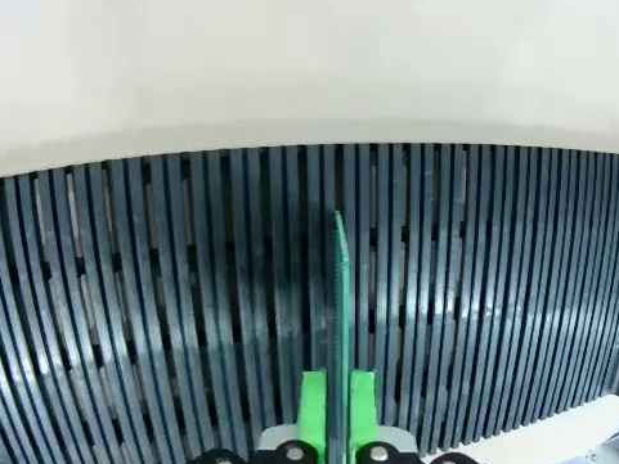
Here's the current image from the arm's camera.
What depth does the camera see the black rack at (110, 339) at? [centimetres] It's 18.5cm away.
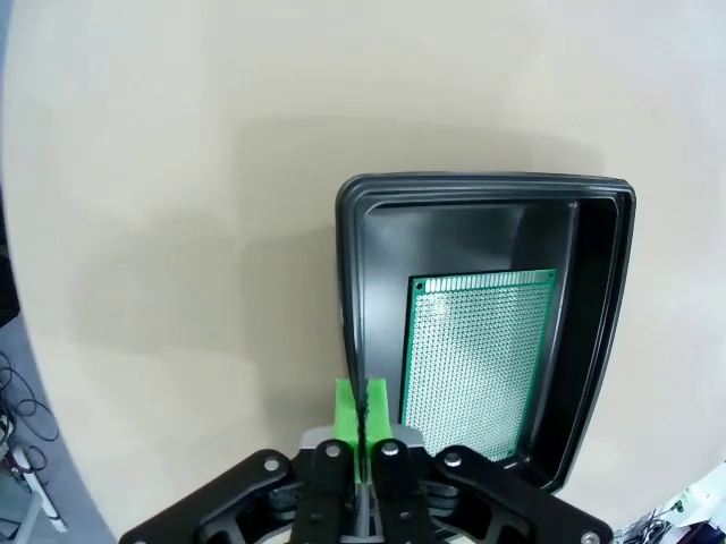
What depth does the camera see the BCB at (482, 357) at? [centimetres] It's 17.4cm away.
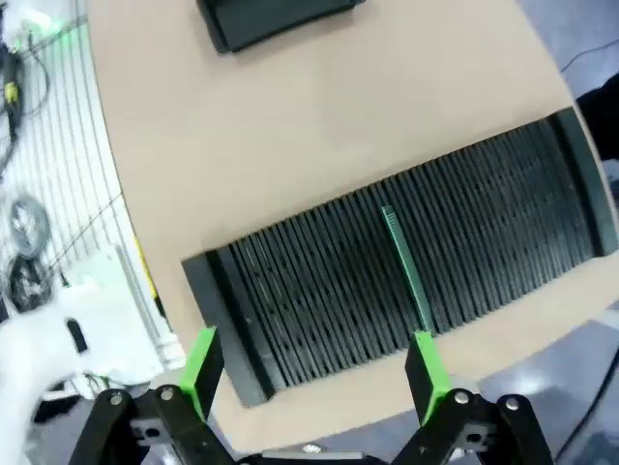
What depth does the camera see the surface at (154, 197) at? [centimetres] It's 39.7cm away.
